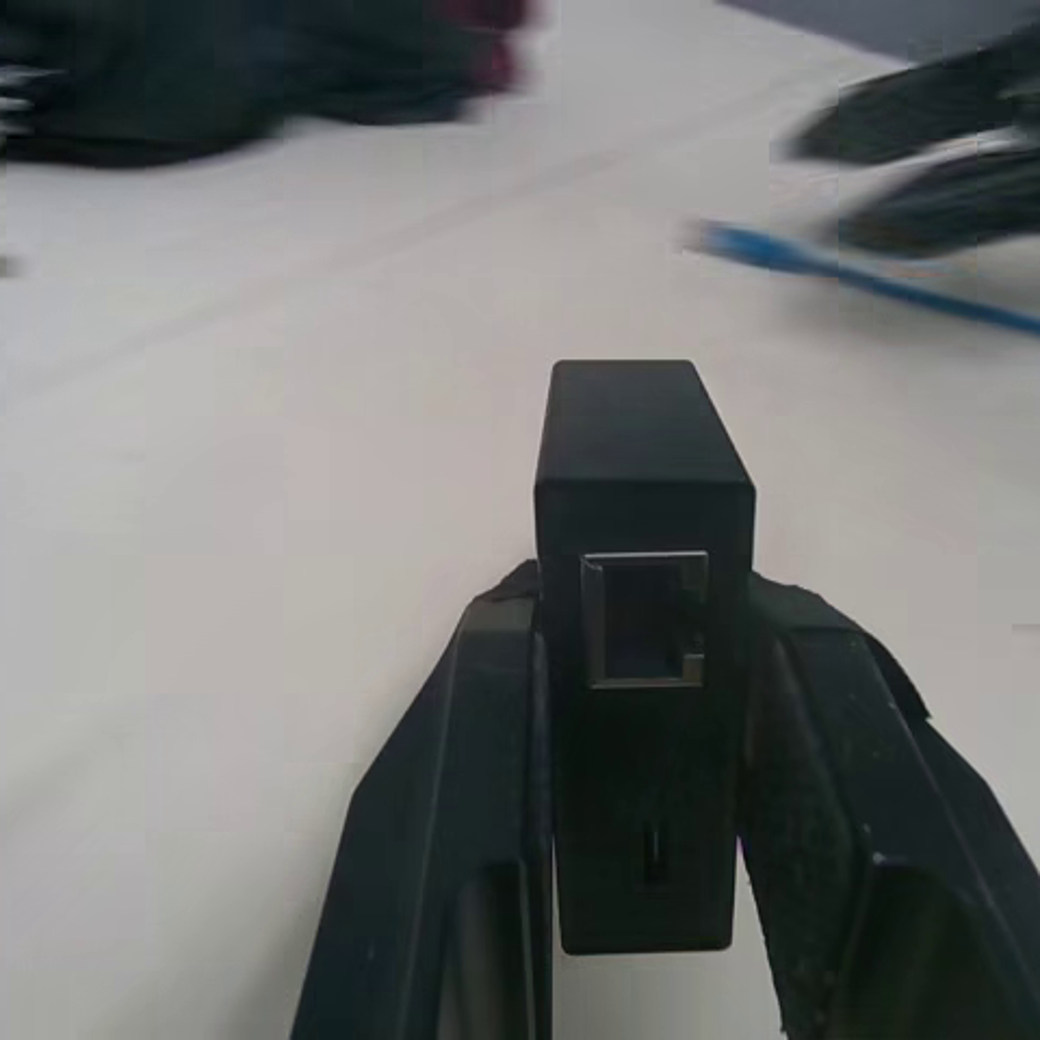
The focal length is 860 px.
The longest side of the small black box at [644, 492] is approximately 2.7 inches.
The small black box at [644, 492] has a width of 0.7 inches.
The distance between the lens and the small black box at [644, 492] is 3.0 inches.
